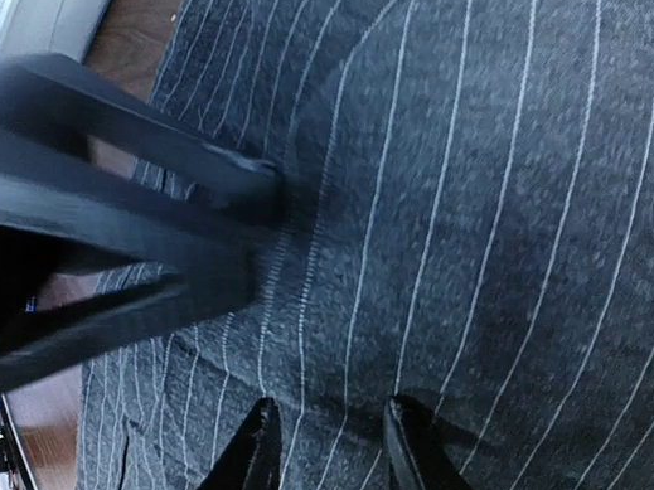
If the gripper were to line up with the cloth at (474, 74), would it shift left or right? Right.
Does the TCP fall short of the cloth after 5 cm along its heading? No.
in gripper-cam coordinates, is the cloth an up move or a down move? Up.
